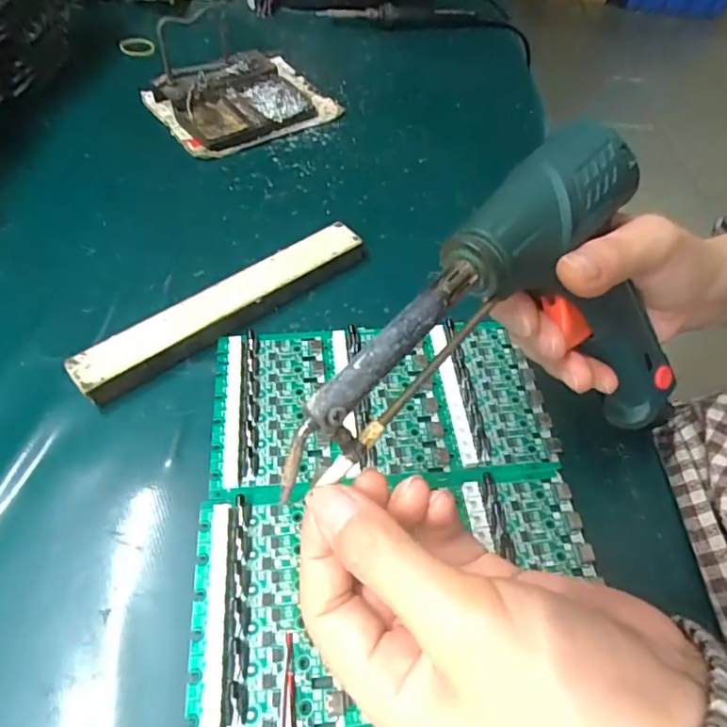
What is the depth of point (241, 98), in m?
0.470
